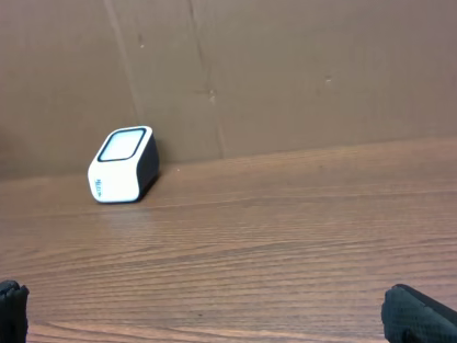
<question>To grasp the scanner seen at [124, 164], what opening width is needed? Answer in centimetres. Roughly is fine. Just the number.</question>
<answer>11</answer>
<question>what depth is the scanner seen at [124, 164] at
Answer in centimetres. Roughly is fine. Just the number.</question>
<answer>56</answer>
